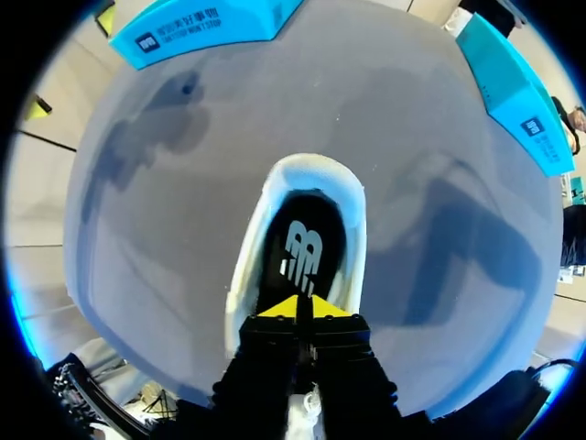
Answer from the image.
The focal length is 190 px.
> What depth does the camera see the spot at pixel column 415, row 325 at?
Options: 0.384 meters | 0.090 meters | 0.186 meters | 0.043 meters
0.186 meters
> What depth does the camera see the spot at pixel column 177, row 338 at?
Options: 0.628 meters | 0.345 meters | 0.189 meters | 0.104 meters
0.189 meters
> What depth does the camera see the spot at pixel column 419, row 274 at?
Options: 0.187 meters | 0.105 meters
0.187 meters
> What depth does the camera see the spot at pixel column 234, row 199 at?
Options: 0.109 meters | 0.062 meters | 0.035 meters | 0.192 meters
0.192 meters
